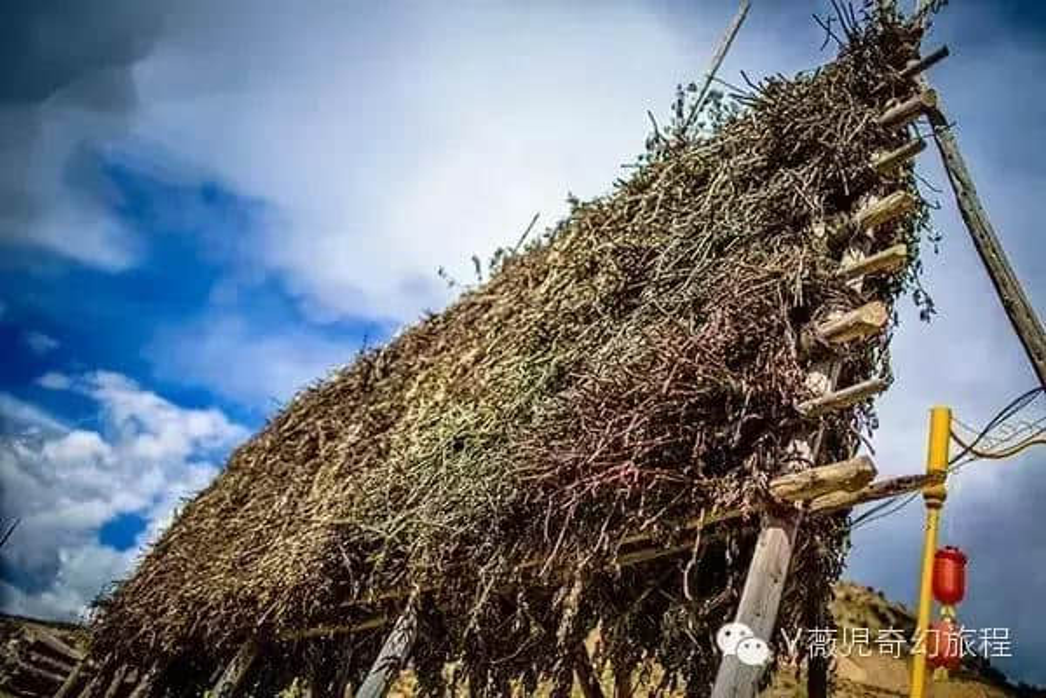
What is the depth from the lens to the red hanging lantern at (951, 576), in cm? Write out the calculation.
Edge pixels: (951, 545), (948, 605)
Physical span parallel to the image plane ≈ 25.2 cm
Span in the image = √((951 − 948)² + (605 − 545)²) = 60 px
Focal length ≈ 770 px
Depth = focal length × physical span ÷ span in the image = 770 × 25.2 ÷ 60 = 323.4 cm
